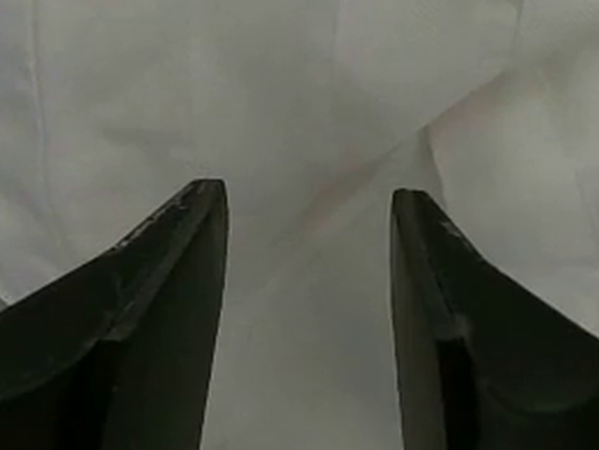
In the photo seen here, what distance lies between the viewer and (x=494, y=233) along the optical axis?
0.816 ft

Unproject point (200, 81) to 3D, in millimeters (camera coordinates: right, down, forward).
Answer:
(-28, -41, 257)

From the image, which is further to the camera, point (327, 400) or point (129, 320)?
point (327, 400)

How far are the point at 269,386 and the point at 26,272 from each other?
0.085m

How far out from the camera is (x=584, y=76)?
229 mm

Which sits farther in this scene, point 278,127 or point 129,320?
point 278,127

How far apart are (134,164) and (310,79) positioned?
6.1cm

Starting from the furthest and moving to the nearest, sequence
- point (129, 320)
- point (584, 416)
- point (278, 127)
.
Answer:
point (278, 127), point (129, 320), point (584, 416)

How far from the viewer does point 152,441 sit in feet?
0.323

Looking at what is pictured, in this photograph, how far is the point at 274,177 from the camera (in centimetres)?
26.0

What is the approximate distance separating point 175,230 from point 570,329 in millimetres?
55

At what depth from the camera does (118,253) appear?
4.44 inches

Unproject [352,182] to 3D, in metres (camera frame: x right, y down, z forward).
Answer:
(0.015, -0.012, 0.255)

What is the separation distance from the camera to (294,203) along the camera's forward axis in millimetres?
261

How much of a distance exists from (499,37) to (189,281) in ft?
0.437

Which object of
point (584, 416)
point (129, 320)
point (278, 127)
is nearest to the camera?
point (584, 416)

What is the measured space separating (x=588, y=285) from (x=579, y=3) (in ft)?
0.261

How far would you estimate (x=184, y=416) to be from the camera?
11.9cm

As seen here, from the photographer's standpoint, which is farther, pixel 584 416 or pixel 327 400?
pixel 327 400

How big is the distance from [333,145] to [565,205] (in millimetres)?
66

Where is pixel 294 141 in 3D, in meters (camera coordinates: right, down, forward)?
(-0.001, -0.024, 0.255)

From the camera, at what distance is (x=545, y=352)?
0.082 meters

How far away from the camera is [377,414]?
0.274 m
